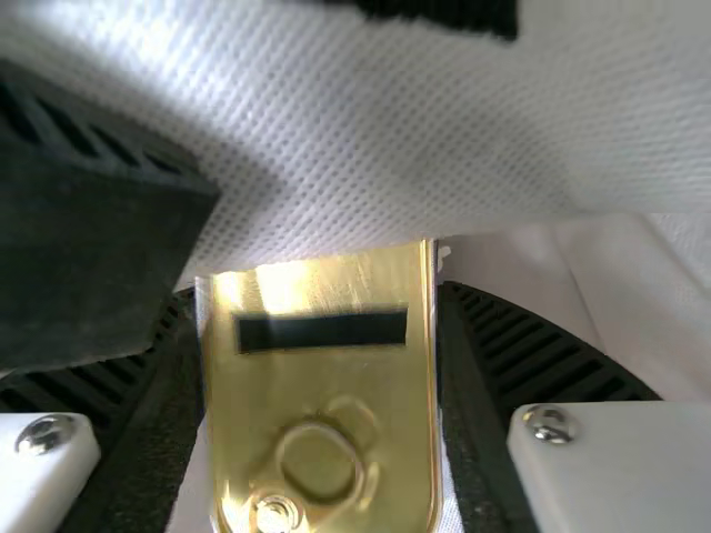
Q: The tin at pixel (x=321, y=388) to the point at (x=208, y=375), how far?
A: 2.5 cm
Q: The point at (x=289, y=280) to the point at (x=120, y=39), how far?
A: 5.7 cm
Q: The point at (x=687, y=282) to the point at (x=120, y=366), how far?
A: 25.0 cm
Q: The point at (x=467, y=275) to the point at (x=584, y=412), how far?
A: 18.1 cm
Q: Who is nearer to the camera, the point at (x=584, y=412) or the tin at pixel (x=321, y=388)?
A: the point at (x=584, y=412)
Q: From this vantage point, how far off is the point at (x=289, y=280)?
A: 9.5 cm
